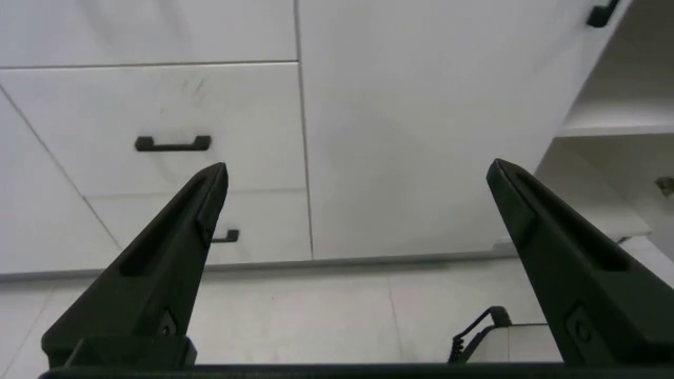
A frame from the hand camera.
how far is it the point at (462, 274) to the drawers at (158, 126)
70.8 centimeters
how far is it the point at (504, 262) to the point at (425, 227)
31.0 centimeters
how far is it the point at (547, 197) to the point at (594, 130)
58.9 centimeters
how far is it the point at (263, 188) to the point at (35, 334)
60.6 centimeters
